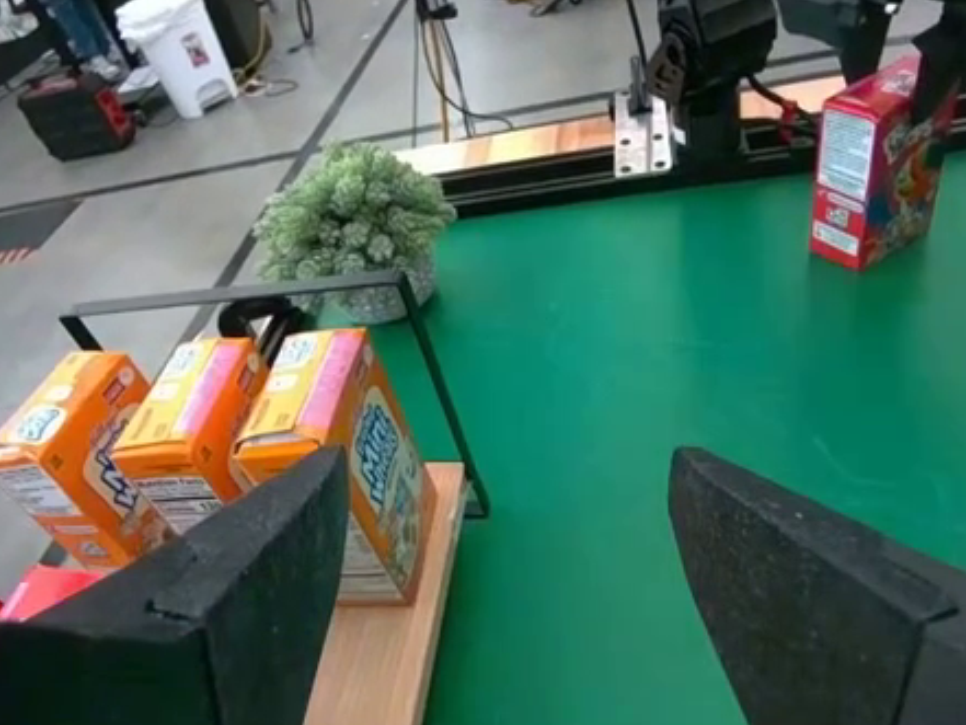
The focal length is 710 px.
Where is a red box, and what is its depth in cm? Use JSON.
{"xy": [881, 150], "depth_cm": 43.5}
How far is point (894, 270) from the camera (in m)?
0.486
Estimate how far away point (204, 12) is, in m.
3.590
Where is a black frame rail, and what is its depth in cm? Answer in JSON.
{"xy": [388, 279], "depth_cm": 31.8}
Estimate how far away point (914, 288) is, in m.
0.469
